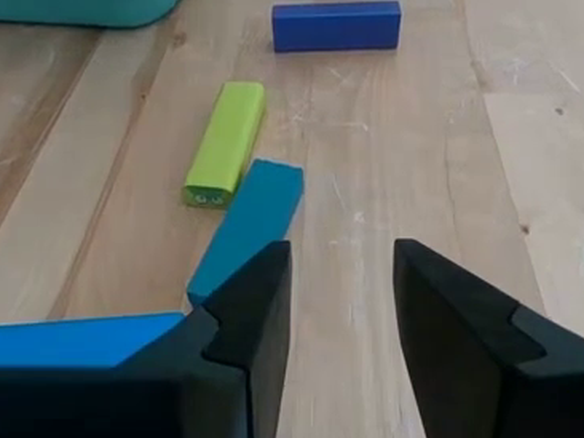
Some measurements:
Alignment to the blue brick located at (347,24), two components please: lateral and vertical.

right by 2 cm / up by 3 cm

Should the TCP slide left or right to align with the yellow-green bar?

left

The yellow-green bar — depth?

25 cm

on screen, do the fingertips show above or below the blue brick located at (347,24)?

below

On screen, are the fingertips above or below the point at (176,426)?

above

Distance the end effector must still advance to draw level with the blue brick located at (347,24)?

22 cm

